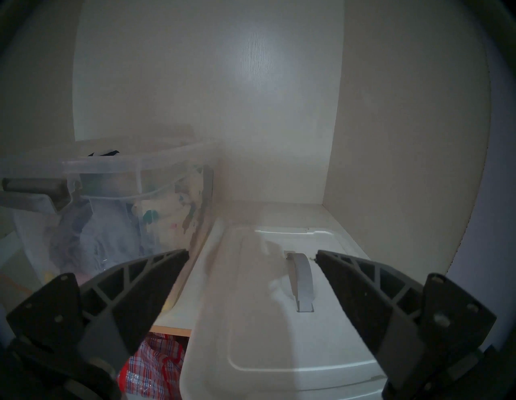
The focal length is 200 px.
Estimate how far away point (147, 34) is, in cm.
54.0
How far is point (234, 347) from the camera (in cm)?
21.7
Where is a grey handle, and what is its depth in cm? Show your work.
Location: (301, 264)
Edge pixels: (296, 253), (308, 311)
Size in pixels = sqrt((308 - 296)^2 + (311 - 253)^2) = 59 px
Real size ≈ 9.5 cm
Depth = focal length * real size / size in pixels = 200 * 9.5 / 59 = 32.2 cm
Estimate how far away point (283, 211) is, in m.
0.66
